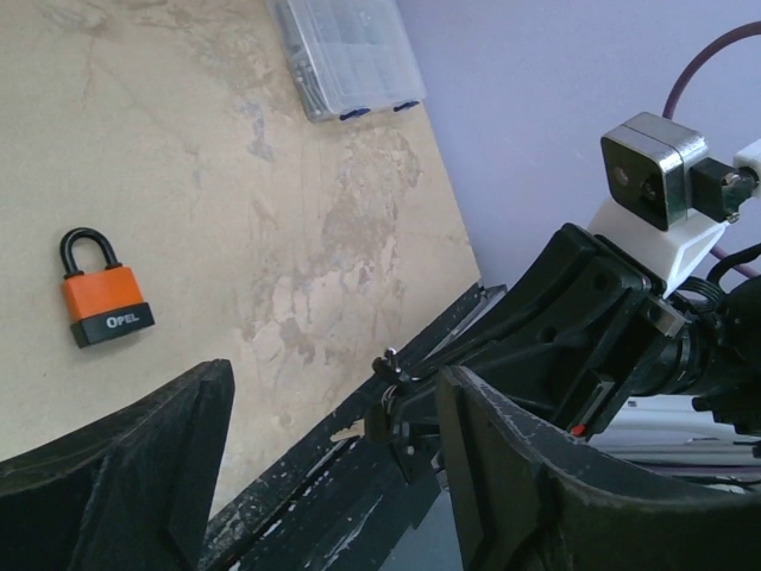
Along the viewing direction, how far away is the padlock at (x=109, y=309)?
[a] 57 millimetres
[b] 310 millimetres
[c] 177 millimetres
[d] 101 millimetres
b

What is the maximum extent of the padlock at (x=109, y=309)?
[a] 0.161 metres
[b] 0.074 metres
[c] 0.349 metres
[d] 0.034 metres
b

